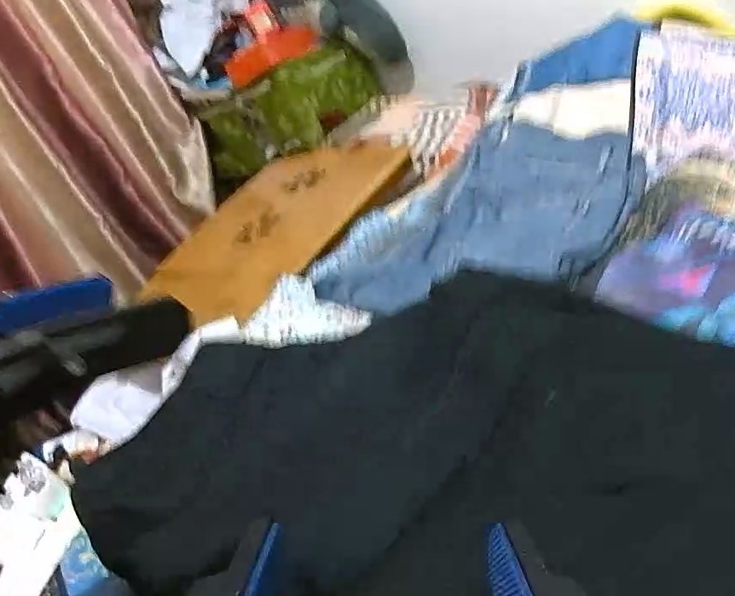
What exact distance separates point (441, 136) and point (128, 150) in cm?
107.8

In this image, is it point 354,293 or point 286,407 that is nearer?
point 286,407

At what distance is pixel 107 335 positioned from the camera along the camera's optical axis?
12.2cm

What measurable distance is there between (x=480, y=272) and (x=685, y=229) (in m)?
0.145

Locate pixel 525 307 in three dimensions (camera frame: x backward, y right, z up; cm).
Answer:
(-24.2, 7.4, -0.3)

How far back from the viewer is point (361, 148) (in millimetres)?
900

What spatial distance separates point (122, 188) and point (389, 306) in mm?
1394

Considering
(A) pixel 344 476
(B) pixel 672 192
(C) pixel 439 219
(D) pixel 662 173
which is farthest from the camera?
(C) pixel 439 219

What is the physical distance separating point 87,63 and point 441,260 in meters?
1.559

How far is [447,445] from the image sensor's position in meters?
0.199

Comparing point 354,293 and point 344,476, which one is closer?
point 344,476

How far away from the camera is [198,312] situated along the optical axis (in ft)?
2.176

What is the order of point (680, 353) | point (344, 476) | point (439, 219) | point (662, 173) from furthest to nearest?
point (439, 219), point (662, 173), point (344, 476), point (680, 353)

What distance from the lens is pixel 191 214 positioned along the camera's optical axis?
5.483 ft

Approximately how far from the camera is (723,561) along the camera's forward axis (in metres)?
0.119

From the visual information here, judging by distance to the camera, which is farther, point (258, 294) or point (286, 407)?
point (258, 294)

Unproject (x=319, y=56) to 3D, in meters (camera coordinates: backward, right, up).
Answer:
(-1.521, -0.151, 0.764)

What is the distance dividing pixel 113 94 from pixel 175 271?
1.077m

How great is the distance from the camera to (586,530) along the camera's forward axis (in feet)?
0.482

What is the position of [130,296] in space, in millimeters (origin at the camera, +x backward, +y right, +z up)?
(-1525, -735, 30)

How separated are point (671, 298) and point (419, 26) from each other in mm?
1582

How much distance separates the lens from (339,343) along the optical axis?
1.069 feet

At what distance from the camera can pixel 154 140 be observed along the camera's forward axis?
1.583m
